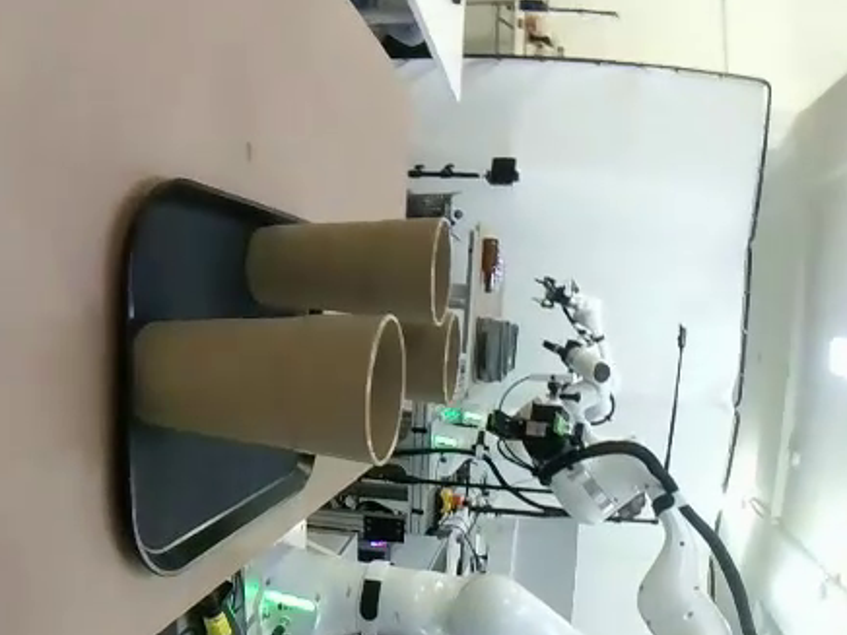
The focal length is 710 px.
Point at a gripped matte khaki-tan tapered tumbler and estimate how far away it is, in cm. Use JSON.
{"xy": [311, 385], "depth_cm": 36.6}
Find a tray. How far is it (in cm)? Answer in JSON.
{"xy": [195, 488], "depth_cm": 49.7}
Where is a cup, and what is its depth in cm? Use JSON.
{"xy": [432, 346], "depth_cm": 60.5}
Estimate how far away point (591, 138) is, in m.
3.29
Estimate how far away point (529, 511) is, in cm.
267.0
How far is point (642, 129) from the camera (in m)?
3.25
